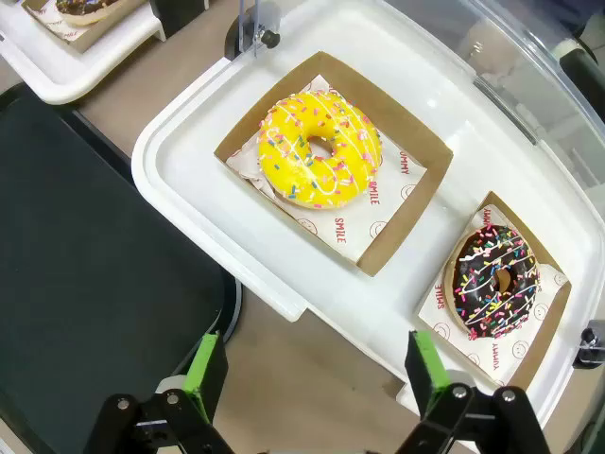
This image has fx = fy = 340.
How distant is the yellow donut at (x=320, y=150) from pixel (x=216, y=116)?
=> 9 cm
At what distance from the camera does the yellow donut at (x=320, y=150) appear?
=> 26 cm
Kindly provide the distance between pixel (x=345, y=43) and pixel (x=304, y=305).
=> 25 cm
distance from camera to pixel (x=25, y=159)?
=> 24 cm
Now find how far pixel (x=282, y=323) is from pixel (x=25, y=159).
=> 28 cm
How far is pixel (x=122, y=352) away from pixel (x=269, y=199)?
=> 17 cm
